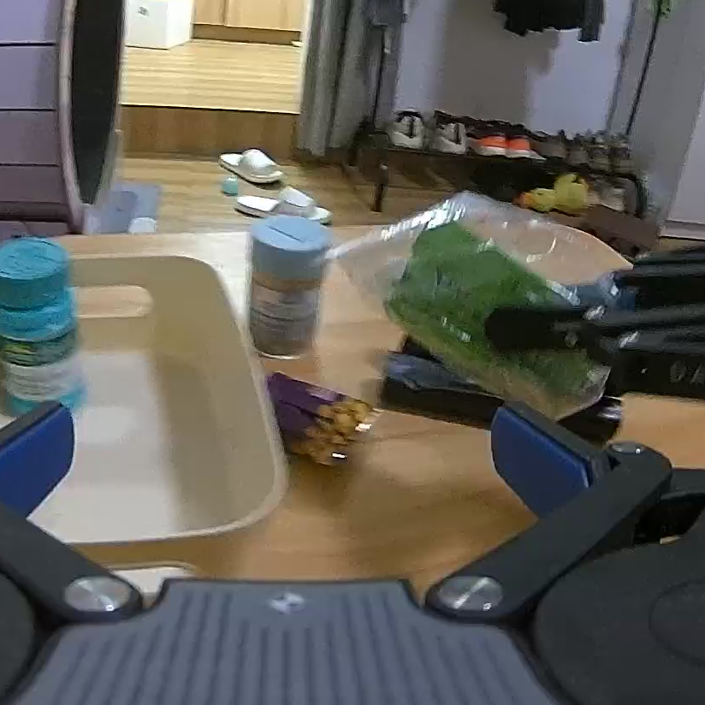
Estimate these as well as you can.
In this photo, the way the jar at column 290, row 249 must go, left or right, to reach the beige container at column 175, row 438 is left.
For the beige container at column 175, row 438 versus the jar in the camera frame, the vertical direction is down.
